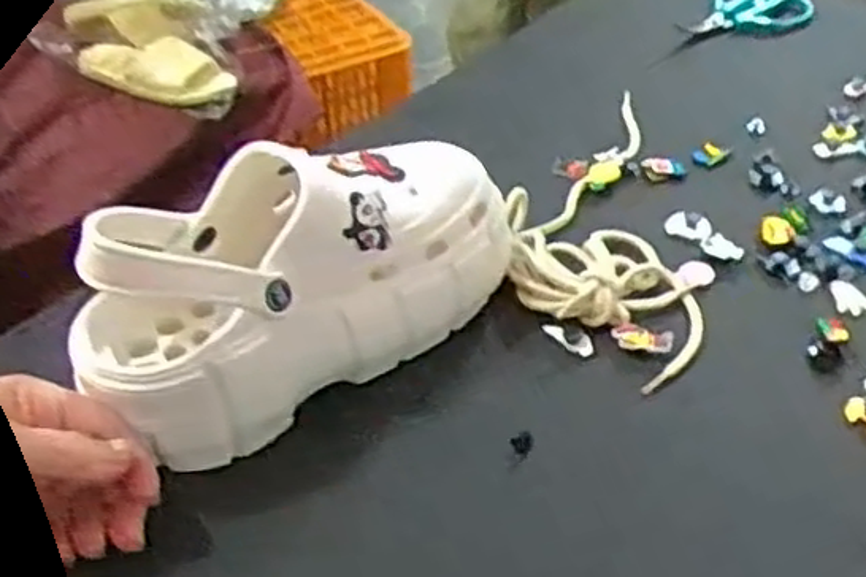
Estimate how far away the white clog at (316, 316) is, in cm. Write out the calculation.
Endpoints: (73, 376), (499, 191)
Actual span ≈ 25.2 cm
Apparent span = √((499 - 73)² + (376 - 191)²) = 464 px
Focal length ≈ 1040 px
Depth = focal length × actual span / apparent span = 1040 × 25.2 / 464 = 56.5 cm
